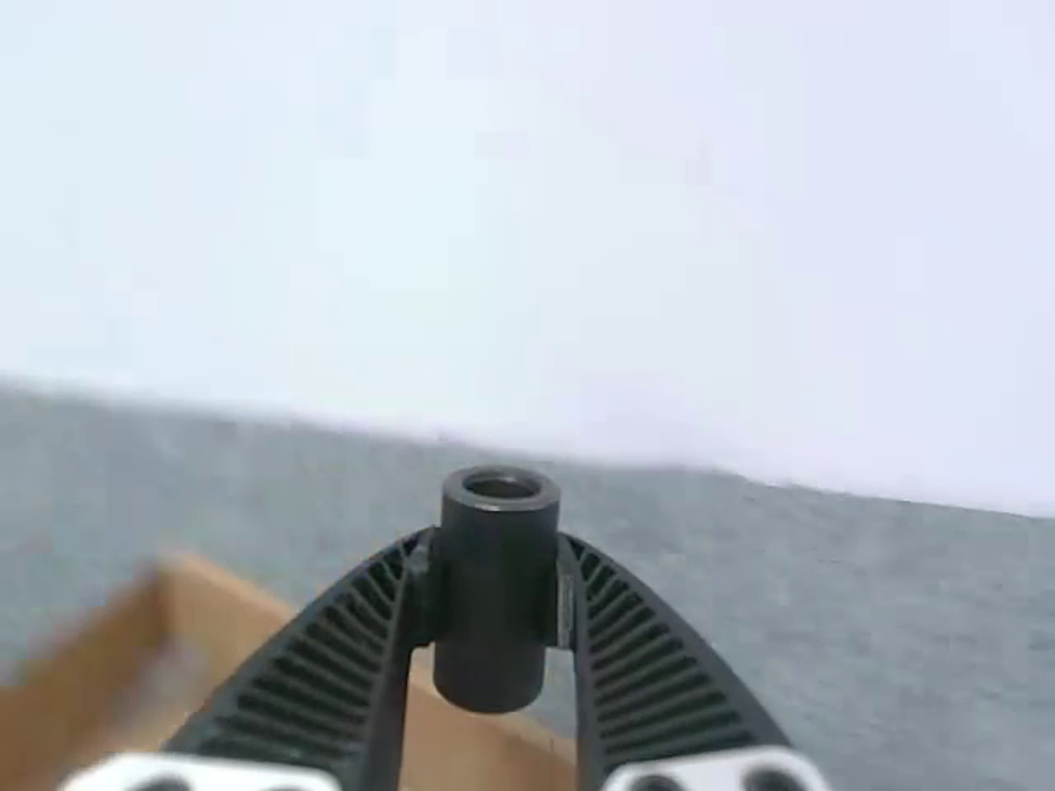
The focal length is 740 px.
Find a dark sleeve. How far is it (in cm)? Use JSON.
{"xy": [497, 584], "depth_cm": 11.3}
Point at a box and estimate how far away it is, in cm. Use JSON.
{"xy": [91, 683], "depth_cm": 19.2}
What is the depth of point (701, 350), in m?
0.326
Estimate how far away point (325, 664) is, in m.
0.089
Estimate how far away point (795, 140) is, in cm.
27.9
